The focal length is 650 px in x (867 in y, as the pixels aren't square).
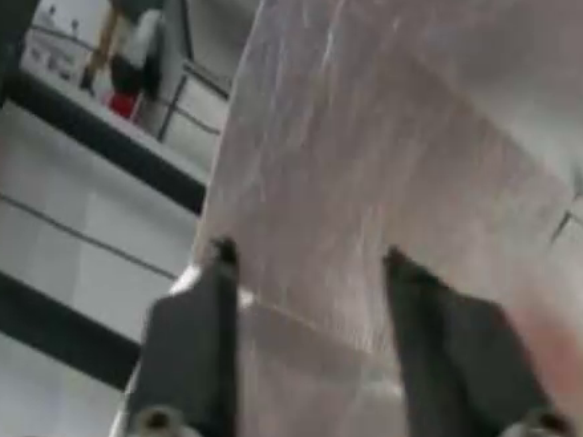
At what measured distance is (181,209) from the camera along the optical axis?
4.678 ft

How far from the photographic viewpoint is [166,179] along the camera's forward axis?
140.4 cm

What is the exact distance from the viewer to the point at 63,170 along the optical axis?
4.056 ft

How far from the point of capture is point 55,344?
81.5 cm

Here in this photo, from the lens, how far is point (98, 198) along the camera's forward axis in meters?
1.259

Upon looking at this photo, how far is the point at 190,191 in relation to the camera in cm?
142.9
